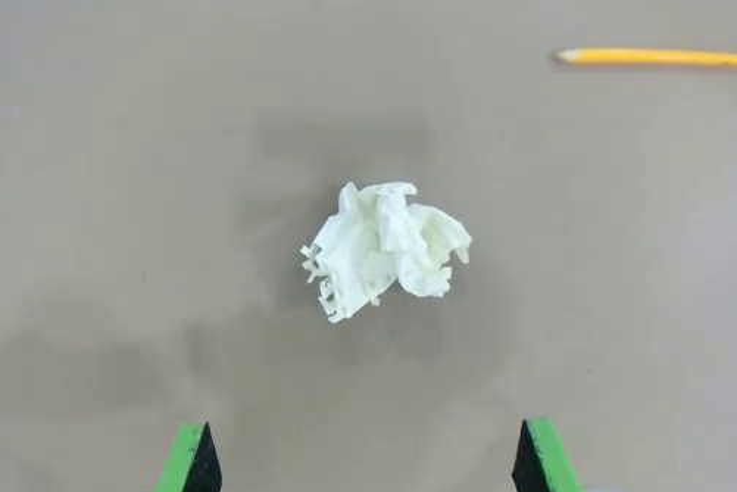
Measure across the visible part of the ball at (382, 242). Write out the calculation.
Actual span ≈ 7.3 cm
Endpoints: (303, 262), (460, 224)
Span in the image = √((460 − 303)² + (262 − 224)²) = 162 px
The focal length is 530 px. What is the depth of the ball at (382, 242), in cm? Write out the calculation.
Distance = focal length × actual span ÷ span in the image = 530 × 7.3 ÷ 162 = 23.9 cm
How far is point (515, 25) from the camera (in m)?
0.25
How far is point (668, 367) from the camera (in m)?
0.28
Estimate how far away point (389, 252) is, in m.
0.23
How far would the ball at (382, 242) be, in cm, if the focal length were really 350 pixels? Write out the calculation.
Distance = focal length × actual span ÷ span in the image = 350 × 7.3 ÷ 162 = 15.8 cm
